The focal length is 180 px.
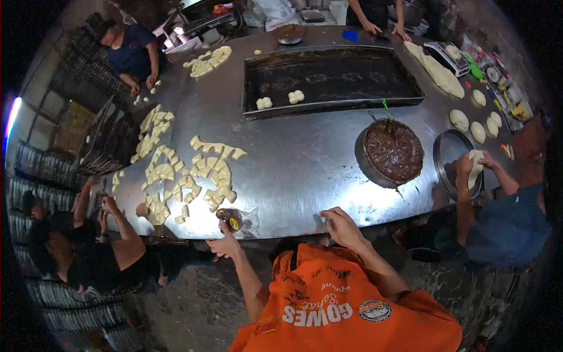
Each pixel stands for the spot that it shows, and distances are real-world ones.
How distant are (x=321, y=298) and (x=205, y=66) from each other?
3.959ft

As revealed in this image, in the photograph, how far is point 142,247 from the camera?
496mm

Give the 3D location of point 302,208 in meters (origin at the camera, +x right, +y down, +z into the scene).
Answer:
(0.064, 0.093, 0.588)

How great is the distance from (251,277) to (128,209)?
0.80 metres

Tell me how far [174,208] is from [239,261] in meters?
0.39

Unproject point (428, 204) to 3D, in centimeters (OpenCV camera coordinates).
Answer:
(55.4, 9.4, 51.5)

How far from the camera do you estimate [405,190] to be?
54.1 cm

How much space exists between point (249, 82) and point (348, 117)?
0.48m

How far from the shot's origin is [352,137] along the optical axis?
24.69 inches

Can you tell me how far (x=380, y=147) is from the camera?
552 mm

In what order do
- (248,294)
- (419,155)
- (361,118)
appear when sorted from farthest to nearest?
(361,118) → (419,155) → (248,294)

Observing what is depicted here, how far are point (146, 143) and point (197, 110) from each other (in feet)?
1.18

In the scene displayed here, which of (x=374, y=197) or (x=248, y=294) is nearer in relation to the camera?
(x=248, y=294)

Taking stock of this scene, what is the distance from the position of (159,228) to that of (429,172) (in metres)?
1.16

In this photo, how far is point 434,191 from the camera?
522mm

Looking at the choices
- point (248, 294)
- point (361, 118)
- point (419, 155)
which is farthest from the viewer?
point (361, 118)

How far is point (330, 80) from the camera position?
2.287 feet

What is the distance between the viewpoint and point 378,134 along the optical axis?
0.56 meters

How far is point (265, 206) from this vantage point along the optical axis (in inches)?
23.87

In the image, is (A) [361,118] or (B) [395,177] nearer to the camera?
(B) [395,177]

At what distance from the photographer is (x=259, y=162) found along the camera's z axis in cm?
65.1

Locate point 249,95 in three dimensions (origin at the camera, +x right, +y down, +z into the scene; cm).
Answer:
(-14.7, -38.1, 74.0)
